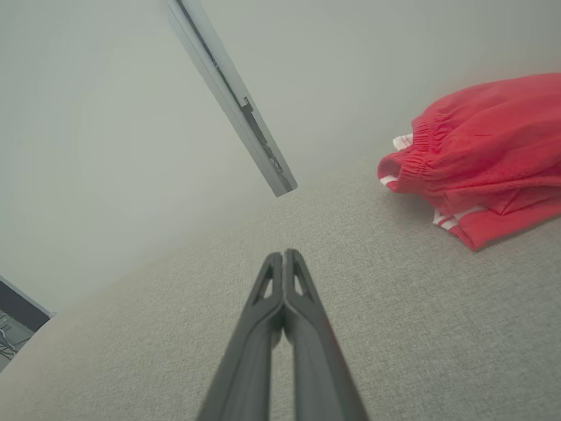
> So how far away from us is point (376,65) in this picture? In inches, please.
approx. 25.8 inches
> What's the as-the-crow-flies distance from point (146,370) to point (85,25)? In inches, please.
approx. 28.3 inches
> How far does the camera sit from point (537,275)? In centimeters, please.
approx. 17.3 centimeters
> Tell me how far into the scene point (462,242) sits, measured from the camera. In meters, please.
approx. 0.220 meters
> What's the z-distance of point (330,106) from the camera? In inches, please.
approx. 27.4 inches
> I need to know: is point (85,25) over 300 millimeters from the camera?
yep
